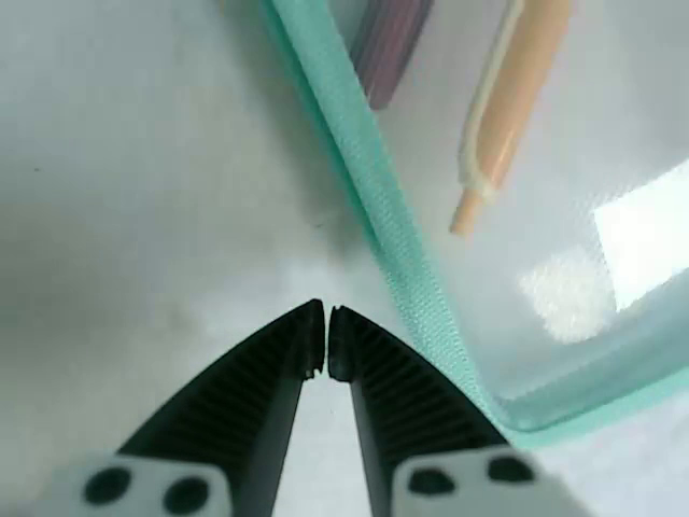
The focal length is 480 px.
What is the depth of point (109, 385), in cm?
16.0
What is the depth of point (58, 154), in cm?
14.4
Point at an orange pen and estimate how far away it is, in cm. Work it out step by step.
Location: (517, 87)
Edges: (473, 102), (526, 122)
Apparent size = sqrt((526 - 473)^2 + (122 - 102)^2) = 57 px
Actual size: about 1.9 cm
Depth = focal length * actual size / apparent size = 480 * 1.9 / 57 = 16.0 cm
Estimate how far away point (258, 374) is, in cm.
10.5
